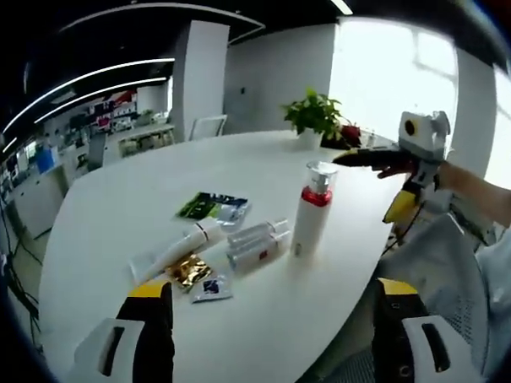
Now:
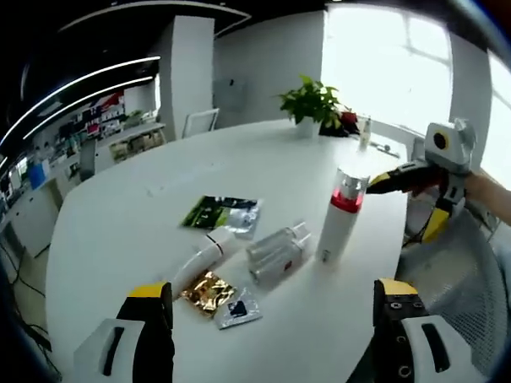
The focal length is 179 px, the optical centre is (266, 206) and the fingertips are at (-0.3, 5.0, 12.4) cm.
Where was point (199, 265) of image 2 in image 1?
[185, 247]
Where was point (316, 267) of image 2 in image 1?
[290, 260]
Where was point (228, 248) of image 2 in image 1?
[213, 235]
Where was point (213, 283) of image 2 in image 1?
[194, 263]
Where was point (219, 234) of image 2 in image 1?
[206, 222]
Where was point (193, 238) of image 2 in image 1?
[185, 225]
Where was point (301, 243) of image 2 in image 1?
[279, 237]
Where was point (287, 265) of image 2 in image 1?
[262, 254]
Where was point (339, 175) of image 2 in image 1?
[309, 171]
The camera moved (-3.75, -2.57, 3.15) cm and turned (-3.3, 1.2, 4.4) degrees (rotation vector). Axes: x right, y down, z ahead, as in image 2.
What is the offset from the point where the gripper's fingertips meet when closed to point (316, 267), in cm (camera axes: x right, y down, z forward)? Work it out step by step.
Match in image 1: (290, 260)
Lens distortion: too large to triangulate
Estimated depth ≈ 26.8 cm
Right of the camera ≈ 8.0 cm
Down from the camera ≈ 9.8 cm
Offset = (right, down, depth) - fingertips = (8.0, 9.8, 26.8) - (-0.3, 5.0, 12.4) = (8.3, 4.8, 14.4) cm
If I closed now, would that point be between the fingertips? no
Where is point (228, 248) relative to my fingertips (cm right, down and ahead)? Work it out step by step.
Match in image 1: (213, 235)
Lens distortion: small
Corrected for the turn = (213, 235) rotated by (3.3, -1.2, -4.4) degrees = (211, 229)
Shift in y = 229 - 248 = -19 px
Pixels from centre = 229 - 206 = 23 px
Depth = (focal length · move down - pixels from centre · move ahead) / shift = (179 · (-2.57) - 23 · 3.15) / (-19) = (-460.03 - 72.45) / (-19) = -532.48 / (-19) = 28.0 cm
Right of the camera ≈ -6.2 cm
Down from the camera ≈ 6.7 cm
Offset = (right, down, depth) - fingertips = (-6.2, 6.7, 28.0) - (-0.3, 5.0, 12.4) = (-5.9, 1.7, 15.6) cm
If I closed now, would that point be between the fingertips? no
